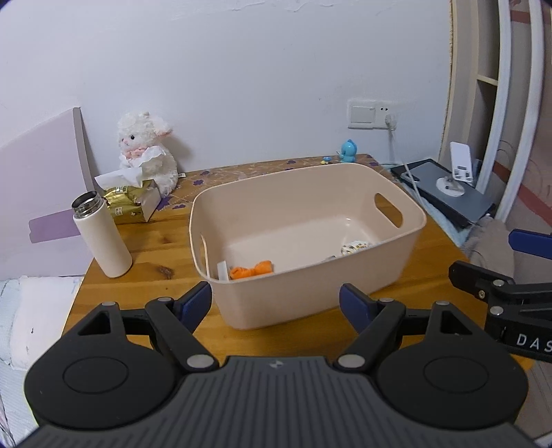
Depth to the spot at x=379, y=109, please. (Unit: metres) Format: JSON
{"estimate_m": 0.680}
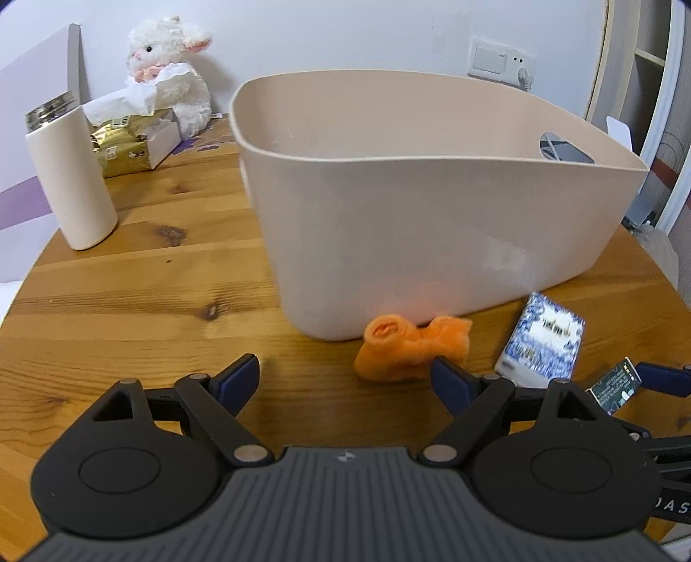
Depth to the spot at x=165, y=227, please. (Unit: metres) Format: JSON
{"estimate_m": 0.271}
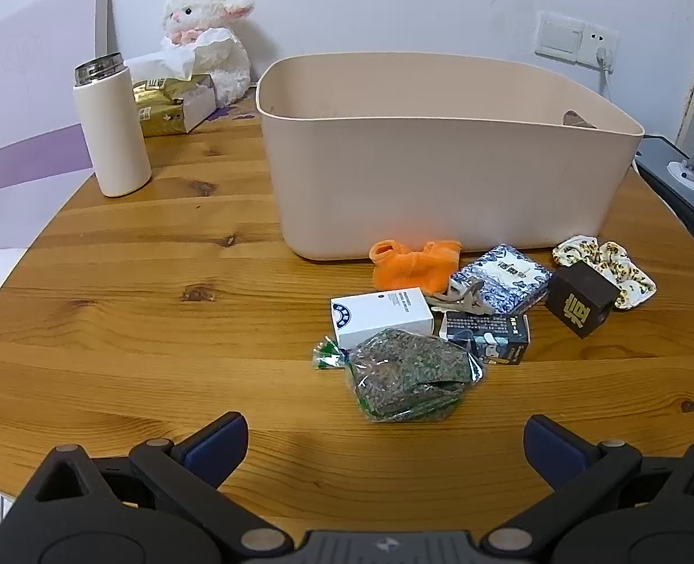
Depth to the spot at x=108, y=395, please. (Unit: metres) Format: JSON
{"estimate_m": 0.232}
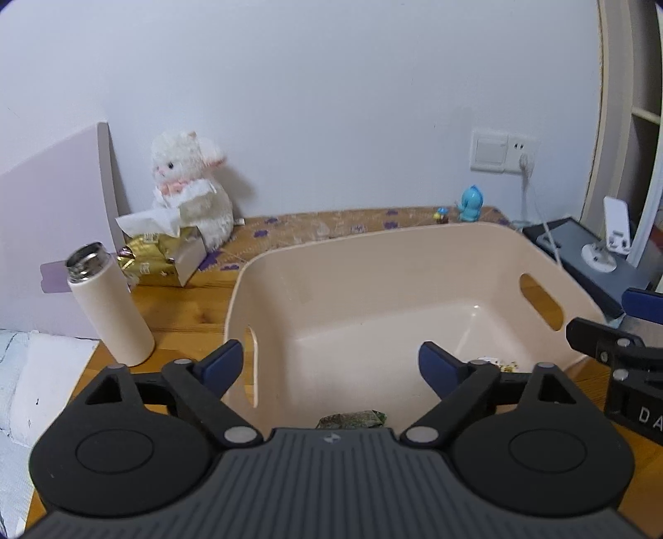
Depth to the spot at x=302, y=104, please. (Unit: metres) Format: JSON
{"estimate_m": 0.524}
